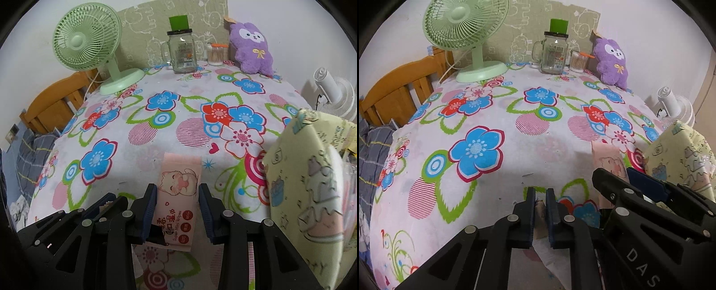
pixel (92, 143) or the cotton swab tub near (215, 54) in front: Pixel (92, 143)
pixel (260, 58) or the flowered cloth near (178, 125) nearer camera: The flowered cloth near (178, 125)
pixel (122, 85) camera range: 14 inches
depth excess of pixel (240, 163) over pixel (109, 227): 4 inches
